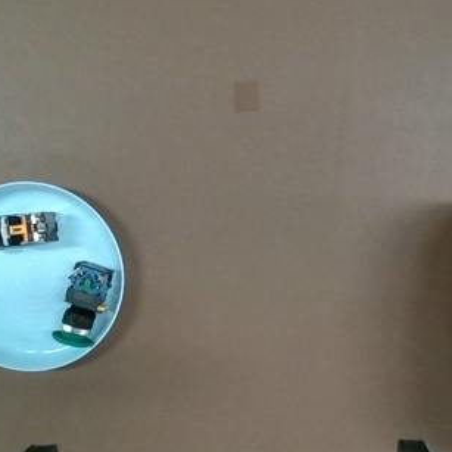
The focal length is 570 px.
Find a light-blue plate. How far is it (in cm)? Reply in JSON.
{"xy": [0, 298], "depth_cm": 56.9}
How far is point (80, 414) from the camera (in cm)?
58.0
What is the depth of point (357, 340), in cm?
57.4
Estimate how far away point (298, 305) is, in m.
0.572
